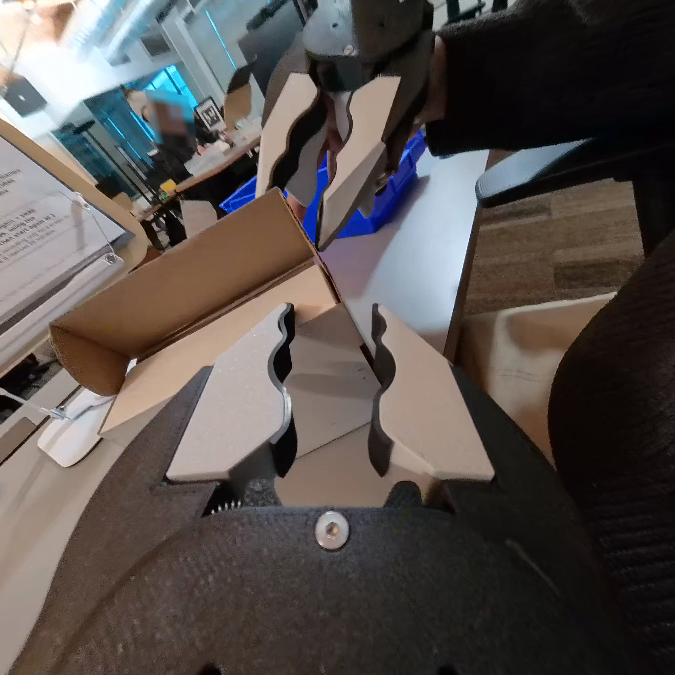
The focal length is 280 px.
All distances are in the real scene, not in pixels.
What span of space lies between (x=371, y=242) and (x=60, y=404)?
1.880 ft

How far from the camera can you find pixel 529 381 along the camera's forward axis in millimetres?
259

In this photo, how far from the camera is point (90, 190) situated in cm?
36.3

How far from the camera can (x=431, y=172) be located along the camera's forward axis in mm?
470

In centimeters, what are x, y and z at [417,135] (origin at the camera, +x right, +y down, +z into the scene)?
(12.7, -32.1, 45.0)

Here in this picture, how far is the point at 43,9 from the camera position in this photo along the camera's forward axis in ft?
14.696

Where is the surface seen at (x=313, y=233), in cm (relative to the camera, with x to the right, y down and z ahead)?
(-3.9, -16.8, 45.6)

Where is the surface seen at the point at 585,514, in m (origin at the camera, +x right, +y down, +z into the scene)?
(0.139, 0.100, 0.159)

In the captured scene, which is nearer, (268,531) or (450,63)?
(268,531)

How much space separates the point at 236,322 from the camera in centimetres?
16.8

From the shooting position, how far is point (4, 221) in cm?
30.0

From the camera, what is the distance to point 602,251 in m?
1.098

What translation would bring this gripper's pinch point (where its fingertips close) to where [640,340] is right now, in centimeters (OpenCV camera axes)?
(17.4, 1.6, 1.1)

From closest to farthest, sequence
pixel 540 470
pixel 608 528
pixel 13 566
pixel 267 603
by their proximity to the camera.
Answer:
pixel 267 603 < pixel 540 470 < pixel 608 528 < pixel 13 566

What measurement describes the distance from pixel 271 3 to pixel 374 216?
6656 mm

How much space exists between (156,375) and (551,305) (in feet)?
1.258

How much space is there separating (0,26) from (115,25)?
1563mm

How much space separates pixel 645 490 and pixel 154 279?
0.277 meters

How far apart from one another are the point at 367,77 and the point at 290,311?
0.488 ft

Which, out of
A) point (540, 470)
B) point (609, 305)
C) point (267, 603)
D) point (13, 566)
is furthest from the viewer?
point (13, 566)

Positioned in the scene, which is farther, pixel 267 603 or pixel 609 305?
pixel 609 305

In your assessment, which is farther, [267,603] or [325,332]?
[325,332]

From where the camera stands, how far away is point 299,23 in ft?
14.854

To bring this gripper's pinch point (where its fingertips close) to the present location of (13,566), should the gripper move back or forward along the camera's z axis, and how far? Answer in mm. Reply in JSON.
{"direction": "forward", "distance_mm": 110}

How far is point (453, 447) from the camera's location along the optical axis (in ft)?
0.226

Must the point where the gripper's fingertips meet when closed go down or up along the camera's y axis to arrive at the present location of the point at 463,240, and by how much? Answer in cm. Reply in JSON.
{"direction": "up", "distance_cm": 9.1}

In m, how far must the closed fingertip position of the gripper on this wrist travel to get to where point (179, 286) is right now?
0.095
